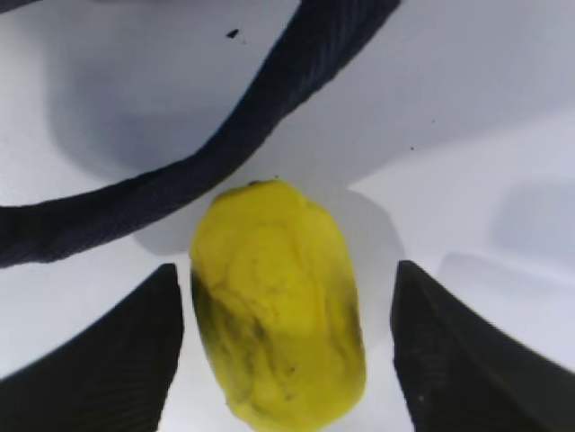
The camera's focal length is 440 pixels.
1. depth from camera for the surface at (286, 207)
(a) 51 mm
(b) 106 mm
(c) 218 mm
(d) 25 mm
(b) 106 mm
2. In this picture, how far from the camera is the surface at (516, 101)?
(a) 83 mm
(b) 154 mm
(b) 154 mm
3. The surface at (491, 159) vs the surface at (318, 282): is the first one farther from the camera?
(a) No
(b) Yes
(b) Yes
